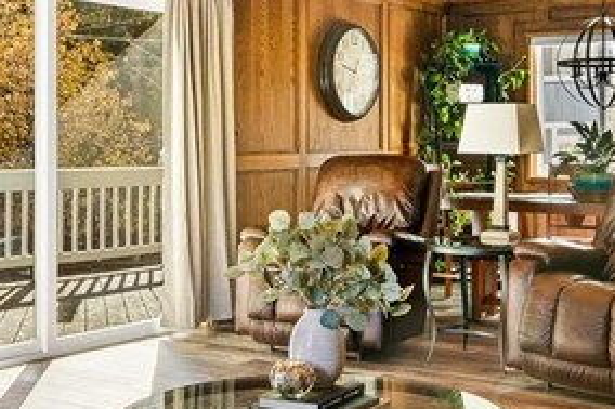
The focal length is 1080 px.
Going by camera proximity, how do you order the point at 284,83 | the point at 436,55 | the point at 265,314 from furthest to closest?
the point at 436,55 > the point at 284,83 > the point at 265,314

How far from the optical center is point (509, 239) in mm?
6016

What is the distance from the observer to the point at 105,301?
6.82 metres

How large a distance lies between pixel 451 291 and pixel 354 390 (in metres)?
5.31

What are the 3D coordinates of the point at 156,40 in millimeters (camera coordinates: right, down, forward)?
(-932, -1019, 6628)

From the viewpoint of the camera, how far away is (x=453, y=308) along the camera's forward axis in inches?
292

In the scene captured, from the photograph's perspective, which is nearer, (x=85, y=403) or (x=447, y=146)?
(x=85, y=403)

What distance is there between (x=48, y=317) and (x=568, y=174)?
172 inches

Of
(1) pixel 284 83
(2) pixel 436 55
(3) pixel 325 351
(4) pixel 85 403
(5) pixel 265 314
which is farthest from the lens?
(2) pixel 436 55

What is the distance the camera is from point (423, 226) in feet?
20.1

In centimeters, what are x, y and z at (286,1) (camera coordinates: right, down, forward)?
(-15, -144, 759)

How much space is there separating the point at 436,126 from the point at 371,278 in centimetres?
636

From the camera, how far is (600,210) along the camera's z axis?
21.2ft

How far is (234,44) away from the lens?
7.10 meters

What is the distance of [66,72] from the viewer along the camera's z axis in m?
6.01

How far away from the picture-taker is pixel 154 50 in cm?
662

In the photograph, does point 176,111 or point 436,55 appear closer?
point 176,111

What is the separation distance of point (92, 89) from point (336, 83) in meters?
2.28

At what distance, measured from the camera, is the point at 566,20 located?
29.3 feet

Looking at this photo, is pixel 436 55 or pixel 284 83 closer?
pixel 284 83

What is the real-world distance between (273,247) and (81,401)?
2.22 meters

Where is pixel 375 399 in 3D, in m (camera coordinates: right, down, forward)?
(0.18, 0.52, 2.95)

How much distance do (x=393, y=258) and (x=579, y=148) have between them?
1.72m
